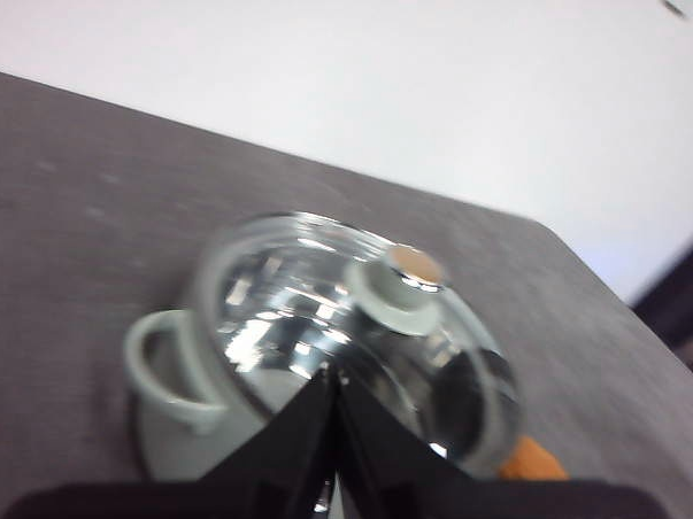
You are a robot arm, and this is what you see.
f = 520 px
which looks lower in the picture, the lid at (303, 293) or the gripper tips the gripper tips
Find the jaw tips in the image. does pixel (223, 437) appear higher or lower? lower
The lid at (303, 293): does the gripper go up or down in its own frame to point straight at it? down
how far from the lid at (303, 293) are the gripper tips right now 11.5 inches
